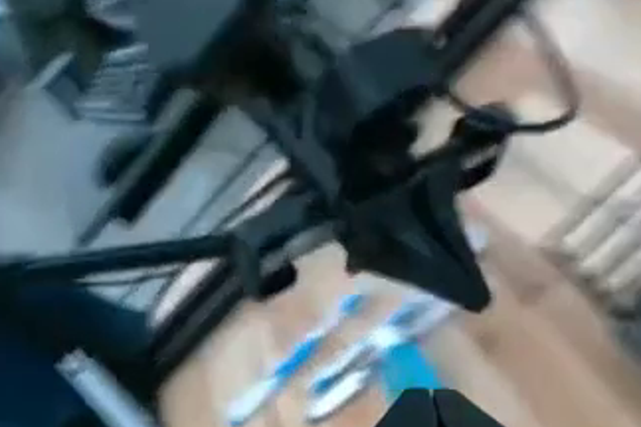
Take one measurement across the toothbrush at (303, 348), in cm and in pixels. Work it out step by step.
True size ~ 17.5 cm
Edges: (229, 422), (360, 292)
Size in the image = sqrt((360 - 229)**2 + (422 - 292)**2) = 185 px
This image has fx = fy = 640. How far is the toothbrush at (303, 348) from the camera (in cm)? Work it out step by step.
Depth = focal length * true size / size in the image = 640 * 17.5 / 185 = 60.5 cm
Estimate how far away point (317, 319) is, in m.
0.599
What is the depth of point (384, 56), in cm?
30.0
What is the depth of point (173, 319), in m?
0.753
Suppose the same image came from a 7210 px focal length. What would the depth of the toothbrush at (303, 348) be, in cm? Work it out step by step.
Depth = focal length * true size / size in the image = 7210 * 17.5 / 185 = 682.0 cm
